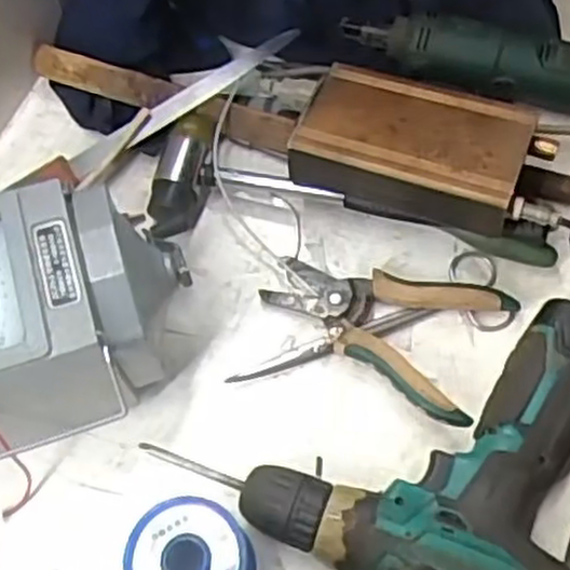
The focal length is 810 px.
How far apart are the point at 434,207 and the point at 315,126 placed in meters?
0.092

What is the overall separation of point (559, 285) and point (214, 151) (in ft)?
0.843

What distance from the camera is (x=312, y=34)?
1.988 feet

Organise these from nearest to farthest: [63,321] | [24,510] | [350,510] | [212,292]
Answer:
[63,321] < [350,510] < [24,510] < [212,292]

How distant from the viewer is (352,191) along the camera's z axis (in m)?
0.529

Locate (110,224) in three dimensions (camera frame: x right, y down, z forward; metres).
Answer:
(-0.094, -0.033, 0.432)

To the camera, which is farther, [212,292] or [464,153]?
[212,292]

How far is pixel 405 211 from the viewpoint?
1.724 ft

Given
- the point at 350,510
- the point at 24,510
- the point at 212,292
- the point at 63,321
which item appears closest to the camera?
the point at 63,321

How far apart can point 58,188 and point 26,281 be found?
0.056 m

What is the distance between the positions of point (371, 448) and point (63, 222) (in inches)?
9.23

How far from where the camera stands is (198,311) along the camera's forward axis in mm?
554

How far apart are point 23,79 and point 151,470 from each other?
0.319m

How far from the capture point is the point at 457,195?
0.492 meters

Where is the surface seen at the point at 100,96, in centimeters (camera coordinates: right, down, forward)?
(-13.9, -14.2, 60.1)

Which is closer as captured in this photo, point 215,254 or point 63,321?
point 63,321

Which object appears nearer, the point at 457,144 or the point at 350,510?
the point at 350,510

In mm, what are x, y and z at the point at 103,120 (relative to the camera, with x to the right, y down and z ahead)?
(-138, -125, 604)

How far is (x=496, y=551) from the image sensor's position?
43.7 cm

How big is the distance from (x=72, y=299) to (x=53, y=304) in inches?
0.39

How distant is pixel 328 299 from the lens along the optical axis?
53.7 cm

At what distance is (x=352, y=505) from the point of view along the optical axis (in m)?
0.454

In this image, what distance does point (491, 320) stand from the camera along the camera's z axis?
535mm
